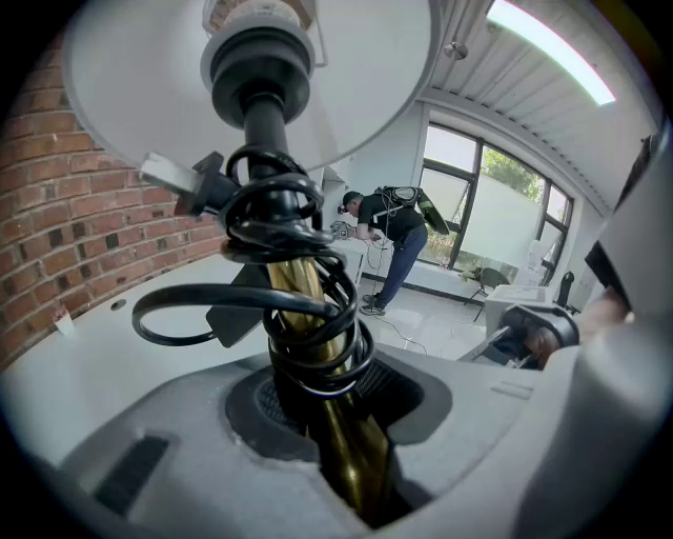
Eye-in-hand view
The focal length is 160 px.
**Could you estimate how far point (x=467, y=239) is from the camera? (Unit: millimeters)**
about 2121 millimeters

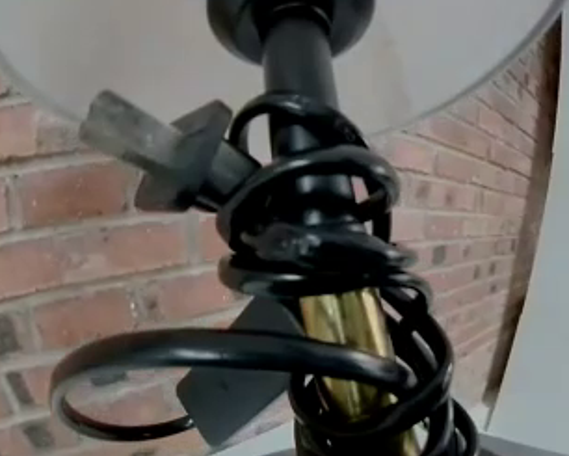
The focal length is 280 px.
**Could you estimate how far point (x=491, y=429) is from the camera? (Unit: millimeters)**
about 653 millimeters

